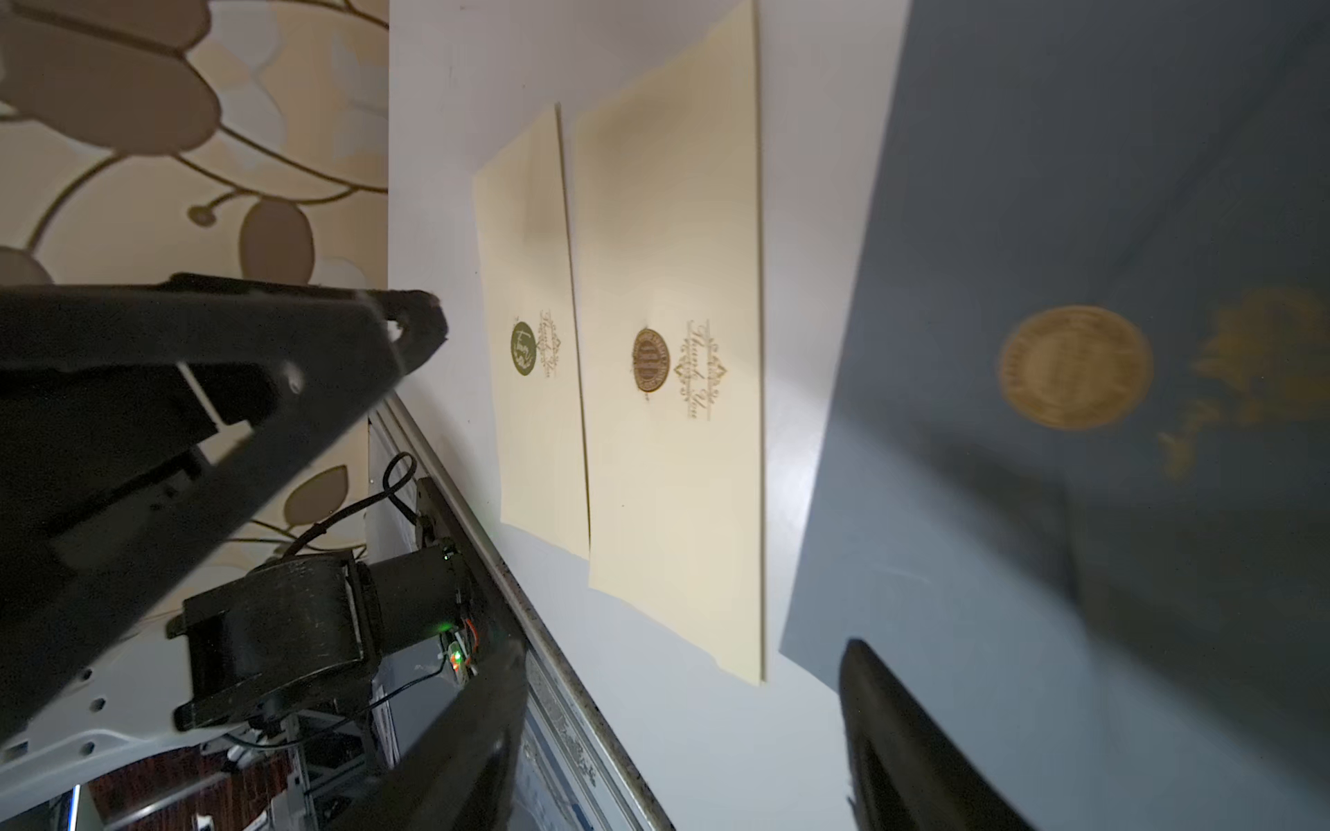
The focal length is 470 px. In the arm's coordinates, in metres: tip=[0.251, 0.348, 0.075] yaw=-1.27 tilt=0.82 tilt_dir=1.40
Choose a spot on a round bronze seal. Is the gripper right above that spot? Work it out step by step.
Round bronze seal: at (648, 347)
Going straight down, the gripper lands at: (840, 557)
Offset right in the picture ≈ -0.090 m
Offset up in the picture ≈ 0.061 m
Picture right, in the arm's axes = (cos(yaw), sin(yaw)) = (cos(-1.27), sin(-1.27)) = (0.296, -0.955)
Picture up, in the arm's axes = (-sin(yaw), cos(yaw)) = (0.955, 0.296)
Move = offset right * picture right + offset up * picture up = -0.090 * (0.296, -0.955) + 0.061 * (0.955, 0.296) = (0.032, 0.104) m
Goal = tip + move = (0.251, 0.348) + (0.032, 0.104) = (0.283, 0.452) m
Length of the move = sqrt(0.032^2 + 0.104^2) = 0.109 m
Lined up (within 0.02 m)? 0.109 >= 0.02, so no
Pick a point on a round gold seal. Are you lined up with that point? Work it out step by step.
Round gold seal: at (1074, 368)
Going straight down, the gripper lands at: (840, 557)
Offset right in the picture ≈ 0.052 m
Offset up in the picture ≈ 0.058 m
Picture right, in the arm's axes = (cos(yaw), sin(yaw)) = (cos(-1.27), sin(-1.27)) = (0.296, -0.955)
Picture up, in the arm's axes = (-sin(yaw), cos(yaw)) = (0.955, 0.296)
Move = offset right * picture right + offset up * picture up = 0.052 * (0.296, -0.955) + 0.058 * (0.955, 0.296) = (0.071, -0.032) m
Goal = tip + move = (0.251, 0.348) + (0.071, -0.032) = (0.322, 0.316) m
Length of the move = sqrt(0.071^2 + (-0.032)^2) = 0.078 m
Lined up (within 0.02 m)? 0.078 >= 0.02, so no
